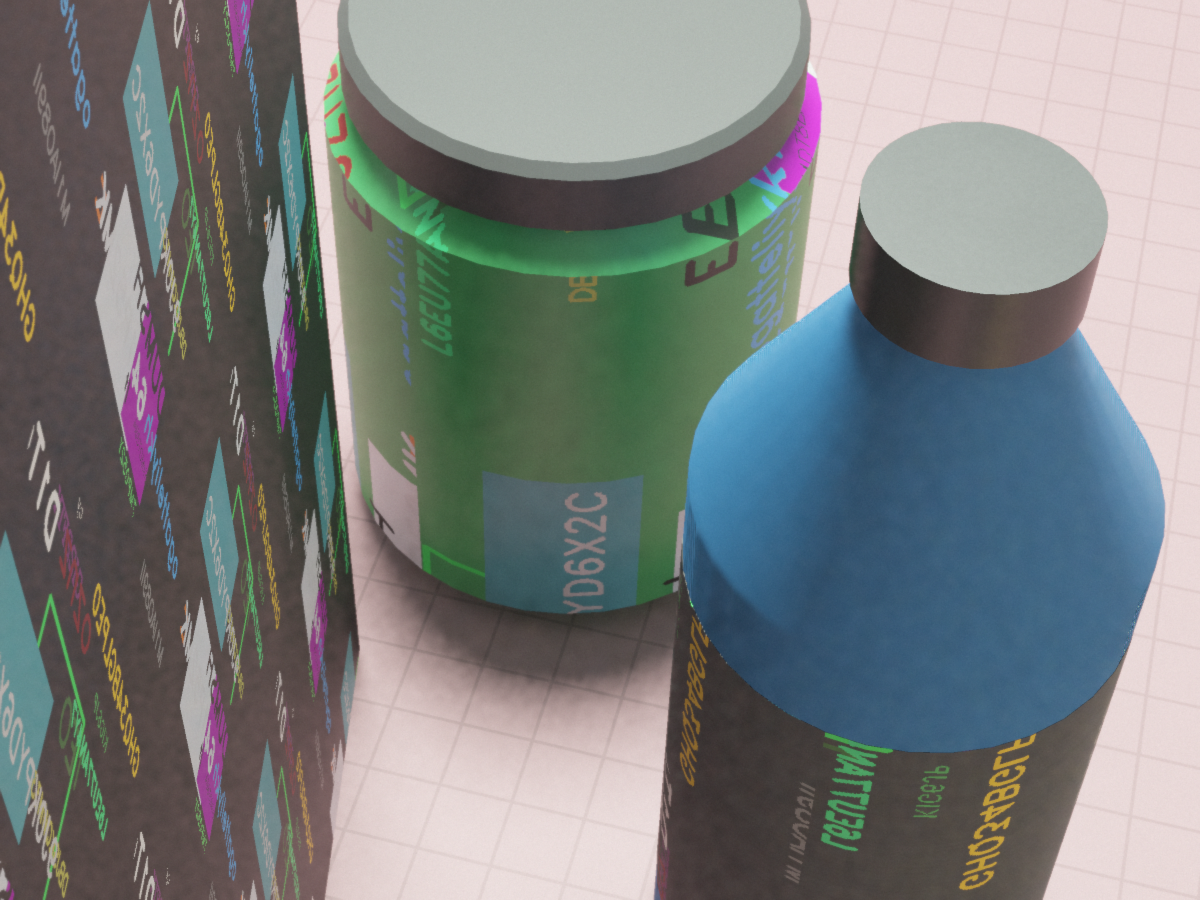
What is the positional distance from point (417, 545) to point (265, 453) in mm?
131

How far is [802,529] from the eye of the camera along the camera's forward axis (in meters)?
0.299

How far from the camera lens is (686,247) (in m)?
0.379

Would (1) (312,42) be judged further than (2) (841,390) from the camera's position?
Yes

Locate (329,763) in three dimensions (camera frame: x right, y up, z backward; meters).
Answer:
(-0.048, -0.055, -0.408)

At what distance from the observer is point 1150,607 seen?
0.458 meters

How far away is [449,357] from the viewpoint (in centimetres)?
39.8

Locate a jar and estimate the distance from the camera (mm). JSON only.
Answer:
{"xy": [559, 269], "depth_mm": 376}

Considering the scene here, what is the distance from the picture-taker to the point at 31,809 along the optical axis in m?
0.201

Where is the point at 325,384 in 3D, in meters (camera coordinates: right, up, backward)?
(-0.045, 0.011, -0.377)

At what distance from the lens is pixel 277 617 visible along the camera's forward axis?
338mm

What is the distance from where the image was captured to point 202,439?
0.891ft

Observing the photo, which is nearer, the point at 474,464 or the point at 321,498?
the point at 321,498

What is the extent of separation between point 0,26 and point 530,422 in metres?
0.230

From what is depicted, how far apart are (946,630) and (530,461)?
5.15 inches

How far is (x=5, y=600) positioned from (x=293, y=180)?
5.97 inches

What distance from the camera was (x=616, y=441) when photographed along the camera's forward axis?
1.341 ft

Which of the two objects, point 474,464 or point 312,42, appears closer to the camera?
point 474,464
